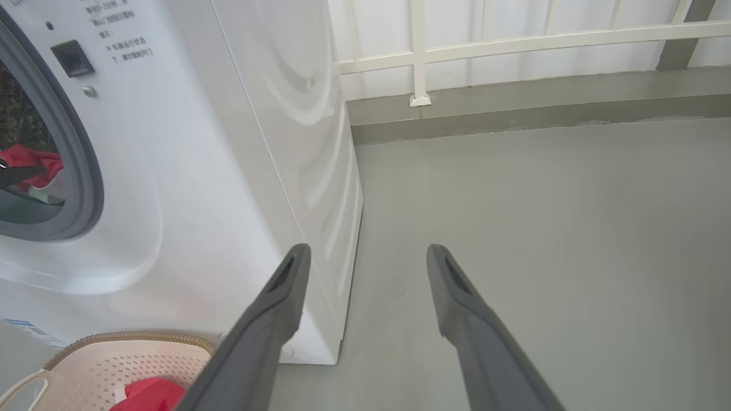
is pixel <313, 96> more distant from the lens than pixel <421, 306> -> no
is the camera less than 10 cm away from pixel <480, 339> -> yes
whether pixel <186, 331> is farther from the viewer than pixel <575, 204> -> no
